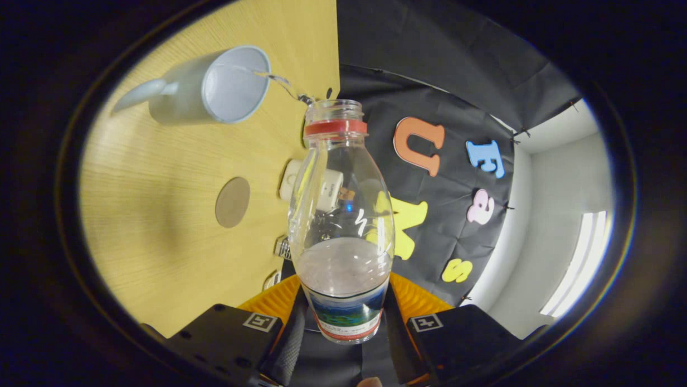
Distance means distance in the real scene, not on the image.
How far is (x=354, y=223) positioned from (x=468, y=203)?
3.812 ft

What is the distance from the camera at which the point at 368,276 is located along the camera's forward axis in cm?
8.8

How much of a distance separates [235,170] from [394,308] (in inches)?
14.42

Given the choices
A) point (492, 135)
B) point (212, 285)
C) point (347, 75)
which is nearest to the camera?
point (212, 285)

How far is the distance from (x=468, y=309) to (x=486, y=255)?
1442 mm

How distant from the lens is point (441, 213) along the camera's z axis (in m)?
0.922

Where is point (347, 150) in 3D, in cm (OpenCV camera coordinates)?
(0.2, -2.5, 9.0)

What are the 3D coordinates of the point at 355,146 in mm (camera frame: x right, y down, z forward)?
(6, -28, 91)

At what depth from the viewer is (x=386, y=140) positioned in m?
0.870

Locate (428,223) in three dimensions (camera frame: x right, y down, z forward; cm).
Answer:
(46.2, 18.5, 91.0)

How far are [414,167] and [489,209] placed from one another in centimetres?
71.6

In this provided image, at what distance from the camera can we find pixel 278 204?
1.932 feet

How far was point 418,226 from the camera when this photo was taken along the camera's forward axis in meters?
0.902

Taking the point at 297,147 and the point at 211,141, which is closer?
the point at 211,141

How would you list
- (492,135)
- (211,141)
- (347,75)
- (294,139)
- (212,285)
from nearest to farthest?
(211,141)
(212,285)
(294,139)
(347,75)
(492,135)

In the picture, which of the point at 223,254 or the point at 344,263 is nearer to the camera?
the point at 344,263

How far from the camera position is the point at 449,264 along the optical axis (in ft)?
3.088

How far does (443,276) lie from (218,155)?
1.296 metres

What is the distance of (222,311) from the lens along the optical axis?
0.060 m

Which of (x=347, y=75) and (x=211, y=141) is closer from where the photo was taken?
(x=211, y=141)

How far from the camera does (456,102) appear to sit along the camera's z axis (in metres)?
0.893

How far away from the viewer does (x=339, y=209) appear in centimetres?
8.5

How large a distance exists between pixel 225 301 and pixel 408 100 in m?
1.292
